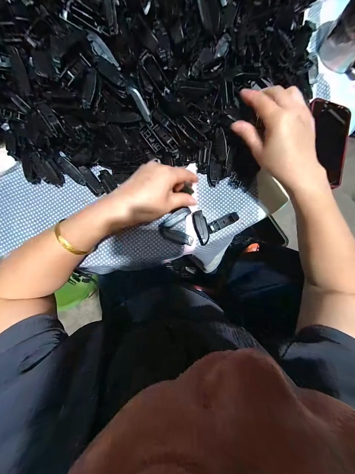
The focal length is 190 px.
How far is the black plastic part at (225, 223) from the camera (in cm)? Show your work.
Opposite edges: (209, 229), (238, 215)
Physical span ≈ 5.2 cm
Span in pixels = √((238 - 209)² + (229 - 215)²) = 32 px
Distance = focal length × physical span / span in pixels = 190 × 5.2 / 32 = 30.9 cm
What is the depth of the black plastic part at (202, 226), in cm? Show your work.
Opposite edges: (194, 211), (207, 243)
Physical span ≈ 5.5 cm
Span in pixels = √((207 - 194)² + (243 - 211)²) = 35 px
Distance = focal length × physical span / span in pixels = 190 × 5.5 / 35 = 29.9 cm
